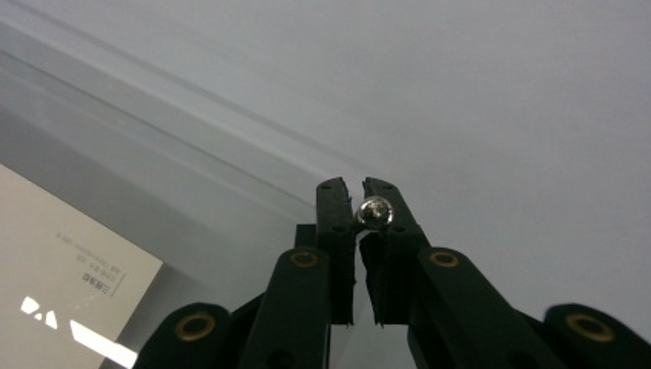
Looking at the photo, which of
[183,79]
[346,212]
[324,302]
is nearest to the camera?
[324,302]

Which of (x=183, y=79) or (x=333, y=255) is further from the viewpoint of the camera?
(x=183, y=79)

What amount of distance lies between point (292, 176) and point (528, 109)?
123 mm

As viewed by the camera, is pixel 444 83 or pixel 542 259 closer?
pixel 542 259

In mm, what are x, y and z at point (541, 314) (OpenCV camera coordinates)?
(90, 54, 138)

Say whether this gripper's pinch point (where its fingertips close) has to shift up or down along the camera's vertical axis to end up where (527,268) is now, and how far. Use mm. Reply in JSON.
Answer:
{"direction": "down", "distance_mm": 28}

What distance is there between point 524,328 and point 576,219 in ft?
0.422

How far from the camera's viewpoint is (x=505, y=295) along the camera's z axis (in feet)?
0.458

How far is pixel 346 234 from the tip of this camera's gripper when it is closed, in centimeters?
3.3

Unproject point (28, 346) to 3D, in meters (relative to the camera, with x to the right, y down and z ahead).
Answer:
(-0.116, 0.063, 0.130)

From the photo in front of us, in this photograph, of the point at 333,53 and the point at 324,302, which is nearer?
the point at 324,302

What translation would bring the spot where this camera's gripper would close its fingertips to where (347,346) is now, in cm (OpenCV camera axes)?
(0.0, 5.6, 1.9)

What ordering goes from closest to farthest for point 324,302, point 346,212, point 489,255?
point 324,302, point 346,212, point 489,255

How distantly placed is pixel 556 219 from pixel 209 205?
157 mm

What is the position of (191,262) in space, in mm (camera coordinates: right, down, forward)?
(-56, 32, 140)

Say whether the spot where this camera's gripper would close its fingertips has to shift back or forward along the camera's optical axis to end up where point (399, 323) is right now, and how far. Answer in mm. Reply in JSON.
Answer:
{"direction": "back", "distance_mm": 31}

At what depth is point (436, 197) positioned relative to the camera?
152 millimetres

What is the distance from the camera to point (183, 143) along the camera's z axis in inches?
6.14

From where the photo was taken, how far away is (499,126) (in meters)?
0.164

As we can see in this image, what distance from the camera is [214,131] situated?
158 mm

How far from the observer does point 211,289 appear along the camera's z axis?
0.450 ft

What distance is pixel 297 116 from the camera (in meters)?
0.162

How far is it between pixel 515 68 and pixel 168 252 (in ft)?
0.632

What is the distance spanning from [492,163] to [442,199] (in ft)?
0.102

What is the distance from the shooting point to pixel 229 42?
0.173m

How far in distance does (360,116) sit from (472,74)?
65 mm

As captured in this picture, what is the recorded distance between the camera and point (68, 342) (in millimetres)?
131
